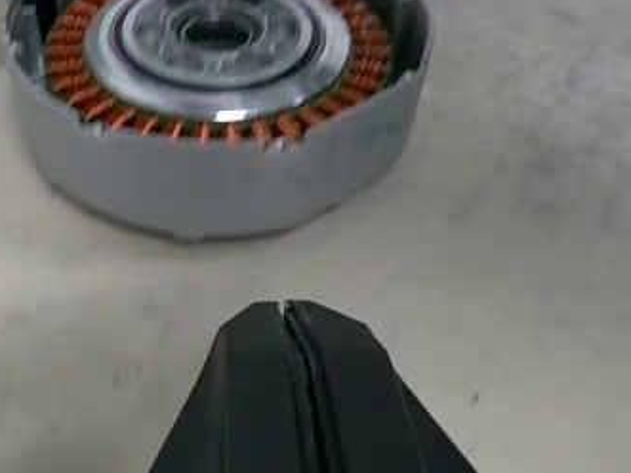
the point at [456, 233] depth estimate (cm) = 16.2
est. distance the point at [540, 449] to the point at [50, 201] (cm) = 10.9
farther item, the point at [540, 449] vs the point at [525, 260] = point at [525, 260]
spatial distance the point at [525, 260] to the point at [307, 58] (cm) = 6.2
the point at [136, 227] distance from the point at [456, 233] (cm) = 6.7
